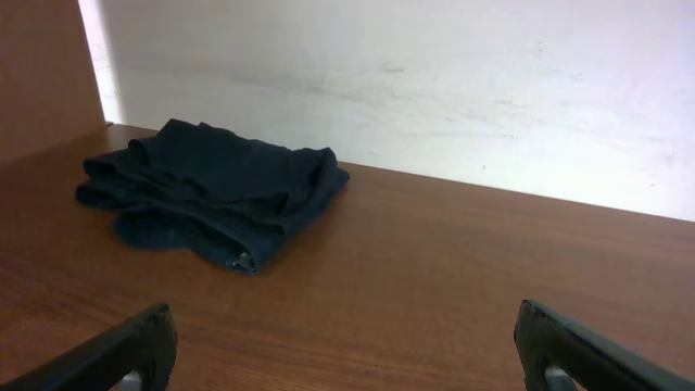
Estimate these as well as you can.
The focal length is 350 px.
Query: How far forward is the folded navy garment @ [212, 190], measured from the fingertips along where the gripper points? In inches, please.
Result: roughly 11.7 inches
Query: In order to align with the folded navy garment @ [212, 190], should the arm translate left or right?
Result: left
